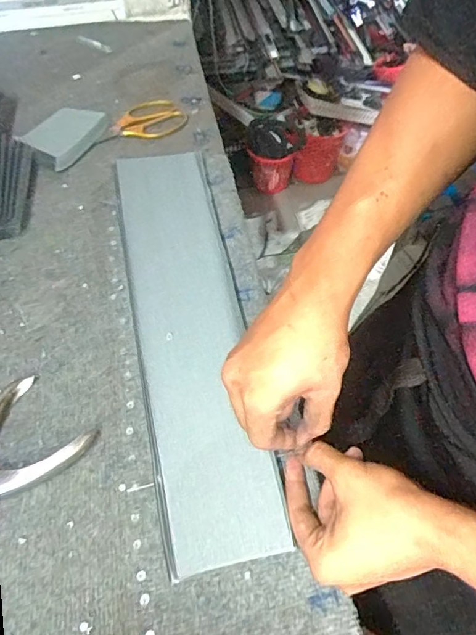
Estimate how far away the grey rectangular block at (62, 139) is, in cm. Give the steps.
Edge pixels: (35, 159), (104, 113)
Actual span: about 12.0 cm
Apparent span = sqrt((104 - 35)^2 + (159 - 113)^2) = 83 px
Focal length: about 460 px
Distance from the camera = focal length * actual span / apparent span = 460 * 12.0 / 83 = 66.5 cm
